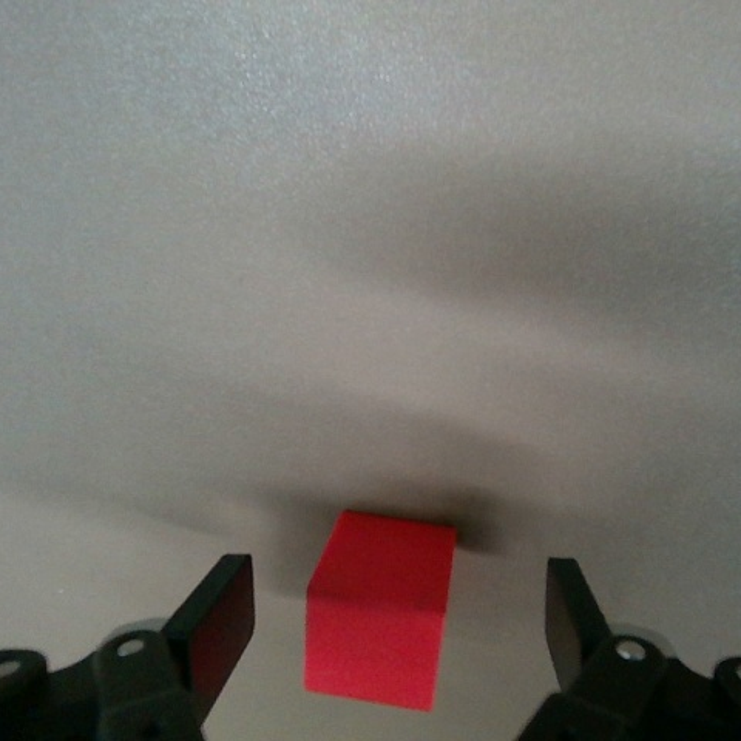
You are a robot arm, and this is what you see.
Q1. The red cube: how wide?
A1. roughly 3.3 cm

